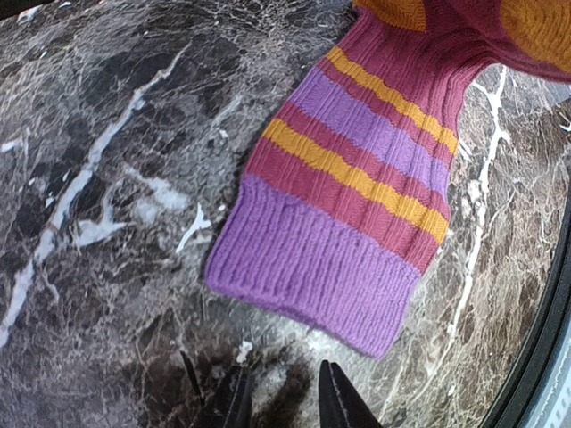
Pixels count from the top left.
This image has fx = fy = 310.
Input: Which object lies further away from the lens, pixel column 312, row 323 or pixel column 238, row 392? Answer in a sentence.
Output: I'd go with pixel column 312, row 323.
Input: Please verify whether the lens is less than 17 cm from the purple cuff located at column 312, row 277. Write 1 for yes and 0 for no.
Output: 1
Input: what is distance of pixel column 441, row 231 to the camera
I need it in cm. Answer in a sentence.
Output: Pixel column 441, row 231 sits about 11.6 cm away.
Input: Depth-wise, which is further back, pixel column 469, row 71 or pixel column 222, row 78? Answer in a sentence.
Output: Pixel column 469, row 71 is deeper.
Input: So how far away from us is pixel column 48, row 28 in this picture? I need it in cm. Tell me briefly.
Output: Somewhere near 10.0 cm.
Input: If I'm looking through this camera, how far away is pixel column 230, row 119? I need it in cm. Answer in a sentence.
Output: It's roughly 11.4 cm from the lens.
